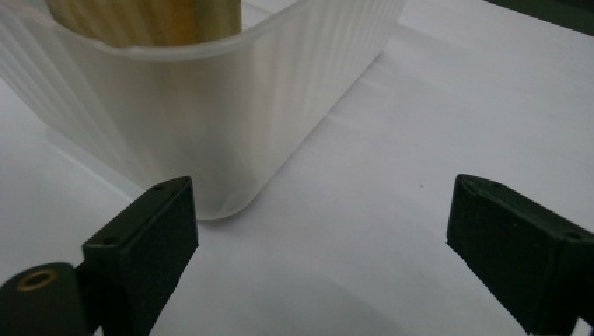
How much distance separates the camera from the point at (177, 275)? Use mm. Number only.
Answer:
77
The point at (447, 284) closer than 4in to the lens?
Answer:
no
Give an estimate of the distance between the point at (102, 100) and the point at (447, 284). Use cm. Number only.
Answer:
15.3
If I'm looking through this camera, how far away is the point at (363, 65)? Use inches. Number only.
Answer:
8.3
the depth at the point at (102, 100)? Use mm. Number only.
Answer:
85
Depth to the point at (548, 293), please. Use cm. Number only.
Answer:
6.2
